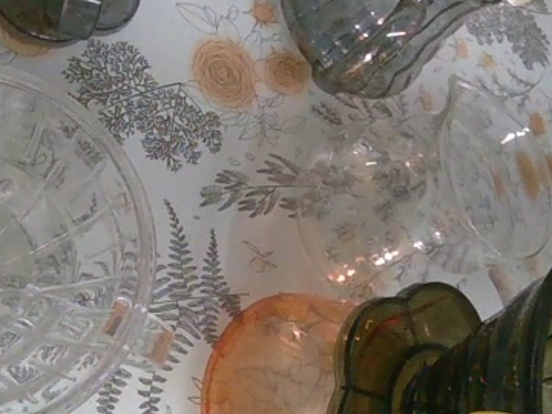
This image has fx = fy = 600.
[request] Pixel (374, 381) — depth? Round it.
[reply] 0.21 metres
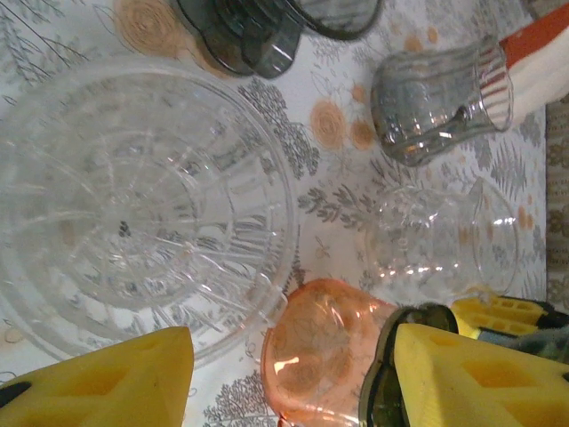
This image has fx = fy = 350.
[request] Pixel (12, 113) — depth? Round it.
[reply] 0.15 metres
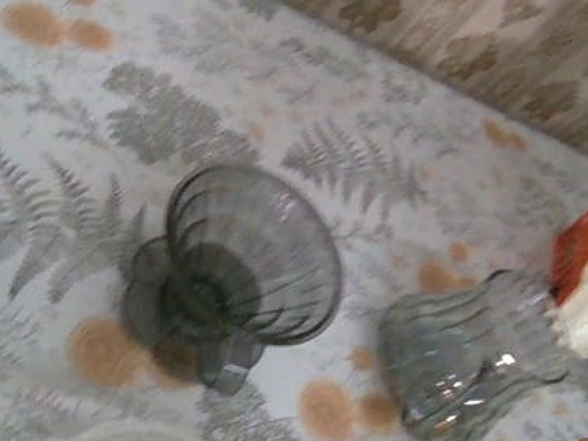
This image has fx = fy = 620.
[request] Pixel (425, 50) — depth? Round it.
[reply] 0.72 metres
